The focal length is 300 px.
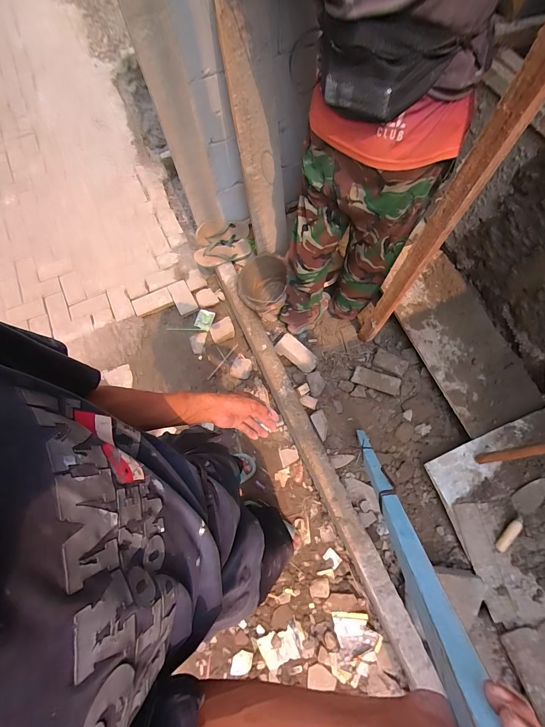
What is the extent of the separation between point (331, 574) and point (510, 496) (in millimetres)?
787

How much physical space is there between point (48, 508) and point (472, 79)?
35.18 inches

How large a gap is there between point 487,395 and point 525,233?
64.7 cm

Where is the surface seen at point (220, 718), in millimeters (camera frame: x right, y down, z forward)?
(-50, 344, 291)

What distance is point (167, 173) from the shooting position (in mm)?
2023

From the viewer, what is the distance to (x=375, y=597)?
1.030 meters

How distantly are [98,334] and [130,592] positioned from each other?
5.554 feet

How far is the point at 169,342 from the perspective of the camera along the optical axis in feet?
5.539

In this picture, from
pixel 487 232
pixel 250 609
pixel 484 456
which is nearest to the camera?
pixel 250 609

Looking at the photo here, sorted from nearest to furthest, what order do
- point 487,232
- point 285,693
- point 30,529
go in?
point 30,529, point 285,693, point 487,232

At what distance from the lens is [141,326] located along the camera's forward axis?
169.5 centimetres

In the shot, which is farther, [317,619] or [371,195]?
[317,619]

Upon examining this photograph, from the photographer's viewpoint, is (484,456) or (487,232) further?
(487,232)

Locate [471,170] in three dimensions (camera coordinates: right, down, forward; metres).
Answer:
(0.433, -0.419, 0.653)

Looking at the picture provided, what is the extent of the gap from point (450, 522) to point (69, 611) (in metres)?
1.371

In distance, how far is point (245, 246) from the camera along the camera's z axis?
1.545m

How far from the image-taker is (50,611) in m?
0.181

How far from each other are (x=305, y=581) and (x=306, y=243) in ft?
4.571

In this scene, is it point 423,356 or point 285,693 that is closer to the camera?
point 285,693

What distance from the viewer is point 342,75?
60.4 cm

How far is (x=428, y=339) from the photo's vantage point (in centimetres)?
135.5

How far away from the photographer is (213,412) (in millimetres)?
561

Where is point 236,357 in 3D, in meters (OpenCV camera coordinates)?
(-0.190, -0.033, 1.600)
